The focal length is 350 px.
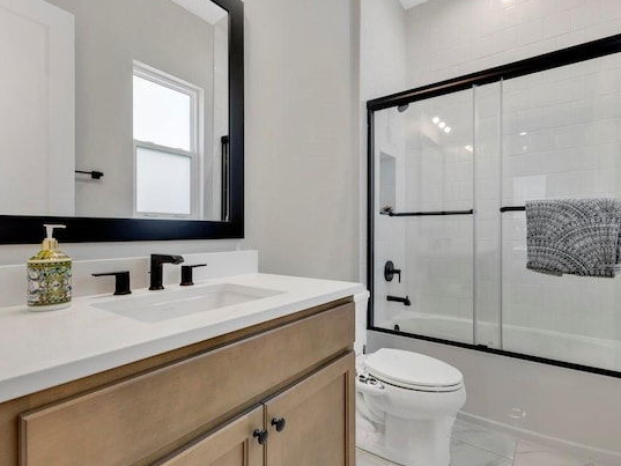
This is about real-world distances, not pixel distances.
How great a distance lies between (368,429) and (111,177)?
1.57 metres

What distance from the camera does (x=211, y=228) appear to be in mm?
1282

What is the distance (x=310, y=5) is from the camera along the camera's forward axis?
1754 millimetres

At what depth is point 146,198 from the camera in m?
1.12

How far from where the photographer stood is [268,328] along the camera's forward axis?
30.0 inches

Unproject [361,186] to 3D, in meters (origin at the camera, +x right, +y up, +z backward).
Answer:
(0.31, 0.28, -2.15)

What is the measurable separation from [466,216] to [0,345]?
2391 mm

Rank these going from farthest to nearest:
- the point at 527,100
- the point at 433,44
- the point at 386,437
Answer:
the point at 433,44, the point at 527,100, the point at 386,437

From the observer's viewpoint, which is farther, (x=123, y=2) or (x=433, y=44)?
(x=433, y=44)

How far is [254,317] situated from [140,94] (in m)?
0.82

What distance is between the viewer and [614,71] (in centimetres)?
199

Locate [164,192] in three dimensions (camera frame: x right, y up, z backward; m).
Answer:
(-0.48, 0.13, -1.17)

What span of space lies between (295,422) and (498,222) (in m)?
1.96

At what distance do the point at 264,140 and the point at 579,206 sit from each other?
1508 millimetres

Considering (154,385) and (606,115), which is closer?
(154,385)

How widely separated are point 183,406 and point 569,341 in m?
2.19

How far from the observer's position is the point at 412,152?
8.45 ft

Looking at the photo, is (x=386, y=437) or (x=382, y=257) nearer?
(x=386, y=437)

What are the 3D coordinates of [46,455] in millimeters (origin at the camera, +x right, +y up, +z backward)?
(-317, -267, -432)

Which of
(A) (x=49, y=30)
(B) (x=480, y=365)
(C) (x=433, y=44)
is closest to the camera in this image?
(A) (x=49, y=30)

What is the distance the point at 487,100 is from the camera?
2.23 meters

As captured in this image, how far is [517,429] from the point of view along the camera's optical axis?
1.73 metres

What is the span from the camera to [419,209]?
257 centimetres
